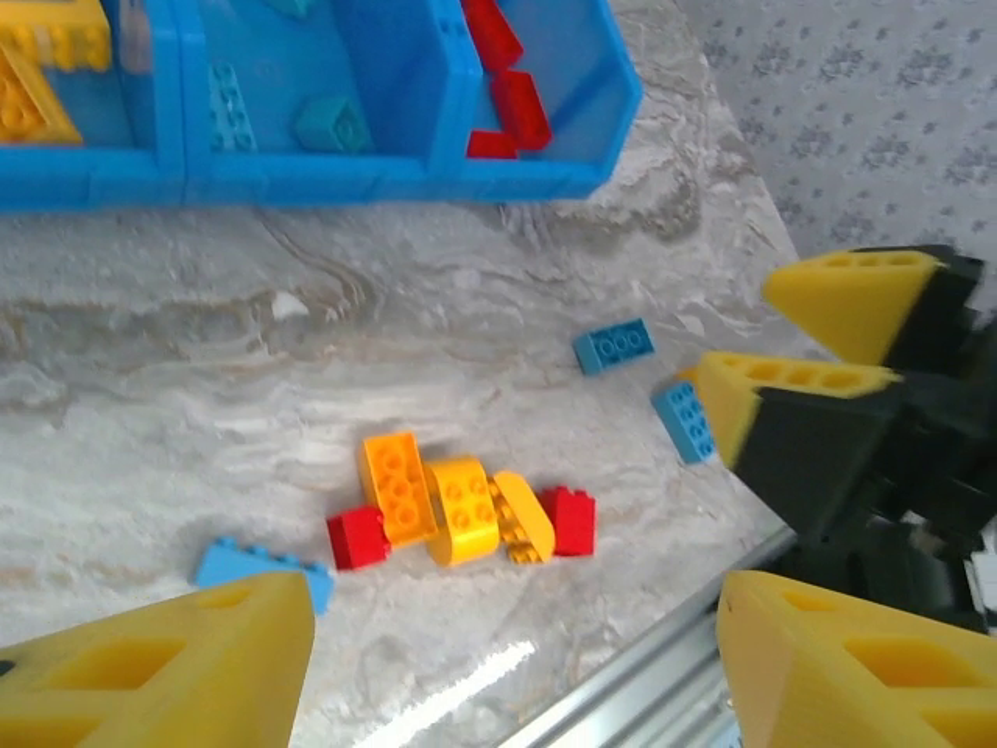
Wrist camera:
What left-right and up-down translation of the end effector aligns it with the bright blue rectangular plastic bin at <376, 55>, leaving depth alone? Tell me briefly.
The offset is 9.6 centimeters left and 9.0 centimeters up.
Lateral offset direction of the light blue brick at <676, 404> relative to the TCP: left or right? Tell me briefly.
That's right.
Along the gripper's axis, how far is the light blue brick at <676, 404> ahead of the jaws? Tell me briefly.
Close to 37.3 centimeters.
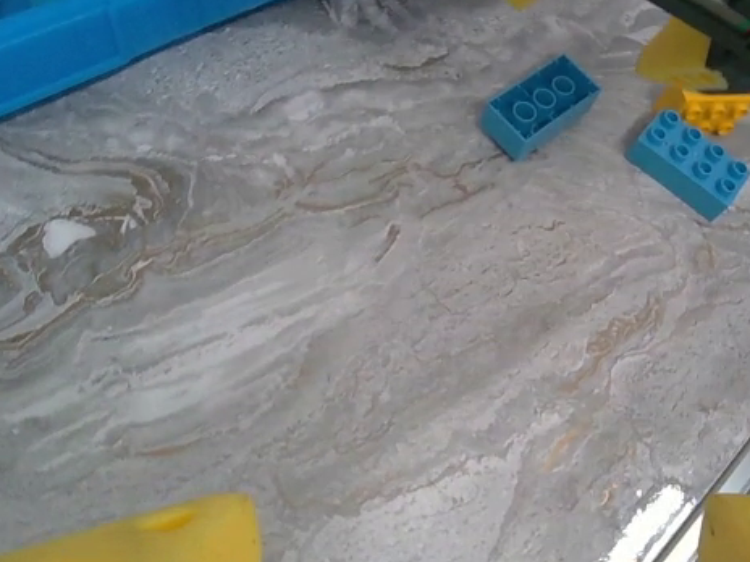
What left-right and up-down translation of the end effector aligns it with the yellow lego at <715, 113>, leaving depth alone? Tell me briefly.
The offset is 13.8 centimeters right and 0.6 centimeters up.
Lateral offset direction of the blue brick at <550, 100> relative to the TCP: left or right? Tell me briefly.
That's right.
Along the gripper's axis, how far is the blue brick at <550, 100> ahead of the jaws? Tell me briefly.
Close to 29.7 centimeters.
